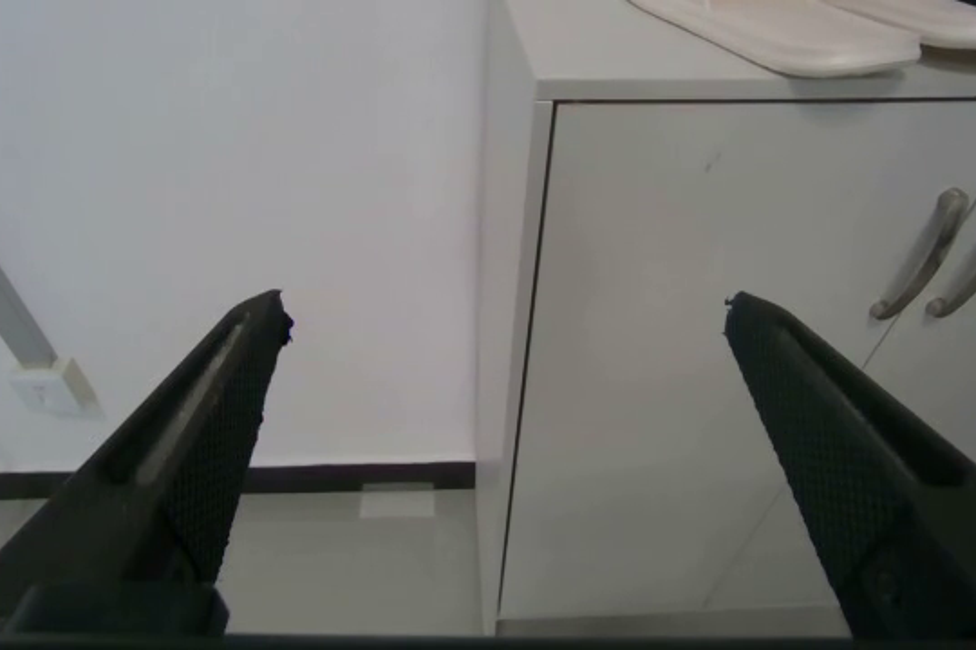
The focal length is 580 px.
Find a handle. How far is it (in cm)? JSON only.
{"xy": [940, 233], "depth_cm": 29.0}
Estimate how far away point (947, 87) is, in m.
0.248
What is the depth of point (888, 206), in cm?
28.6
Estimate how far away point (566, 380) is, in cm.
35.1
